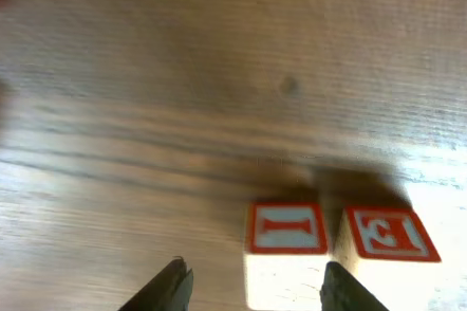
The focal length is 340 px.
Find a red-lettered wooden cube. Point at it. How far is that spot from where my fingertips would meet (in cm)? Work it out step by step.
Where the fingertips would meet: pixel (253, 278), depth ≈ 9.5 cm
Red-lettered wooden cube: pixel (285, 238), depth ≈ 12.5 cm
Ahead = object depth - fingertip depth = 12.5 - 9.5 = 3.0 cm
Right of the fingertips ≈ 1.2 cm
Down from the fingertips ≈ -0.3 cm
Total distance = √(ahead² + right² + down²) = √(3.0² + 1.2² + (-0.3)²) = 3.2 cm
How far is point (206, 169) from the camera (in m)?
0.14
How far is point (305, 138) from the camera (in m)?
0.13
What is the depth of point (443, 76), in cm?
11.6
